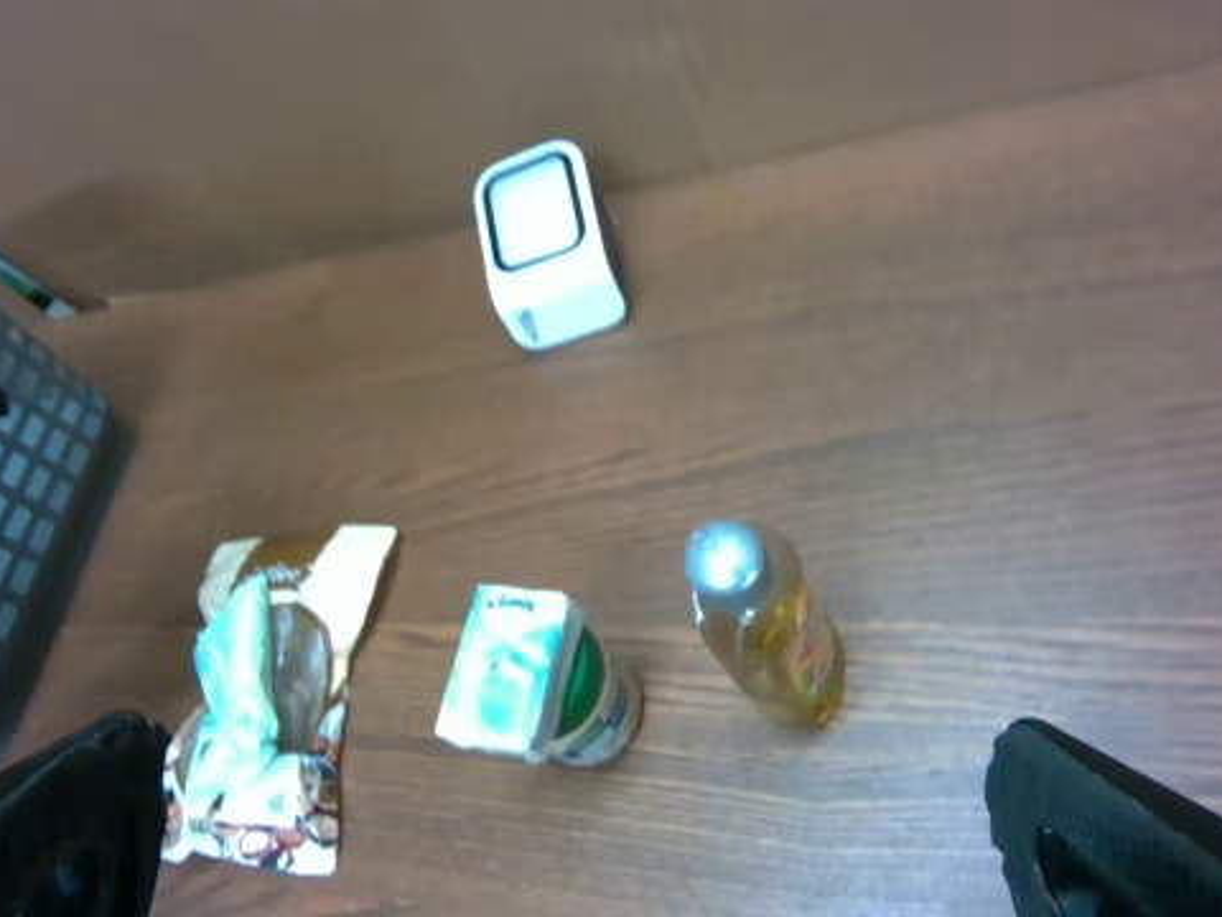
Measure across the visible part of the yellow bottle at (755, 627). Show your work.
True size ~ 4.7 cm
Edges: (712, 650), (811, 599)
Size in pixels = sqrt((811 - 712)**2 + (650 - 599)**2) = 111 px
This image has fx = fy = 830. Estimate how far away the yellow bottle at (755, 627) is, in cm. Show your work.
Depth = focal length * true size / size in pixels = 830 * 4.7 / 111 = 35.1 cm
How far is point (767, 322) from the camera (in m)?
0.558
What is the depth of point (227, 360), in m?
0.785
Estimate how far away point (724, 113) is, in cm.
61.5
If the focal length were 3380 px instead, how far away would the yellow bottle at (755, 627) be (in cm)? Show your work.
Depth = focal length * true size / size in pixels = 3380 * 4.7 / 111 = 143.1 cm
